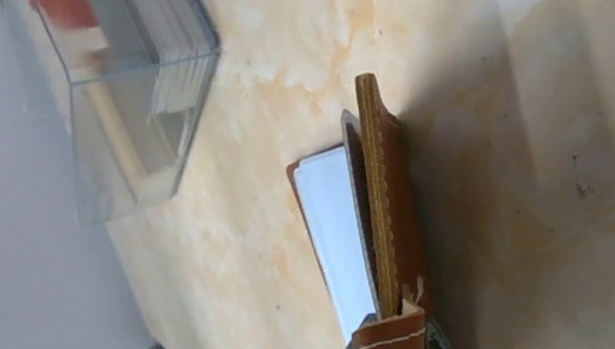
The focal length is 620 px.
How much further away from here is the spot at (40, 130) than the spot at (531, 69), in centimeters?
70.6 centimetres
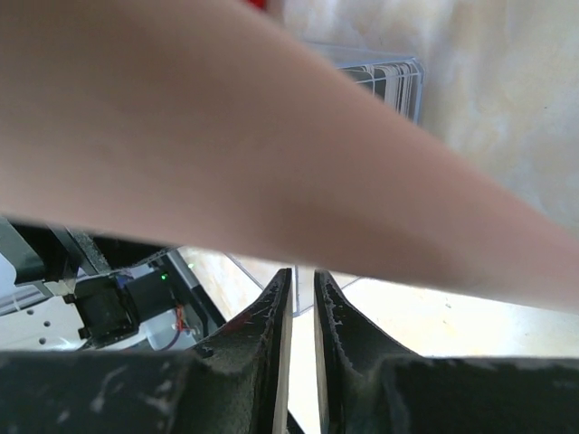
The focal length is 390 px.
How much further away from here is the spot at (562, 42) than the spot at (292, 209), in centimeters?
6.0 centimetres
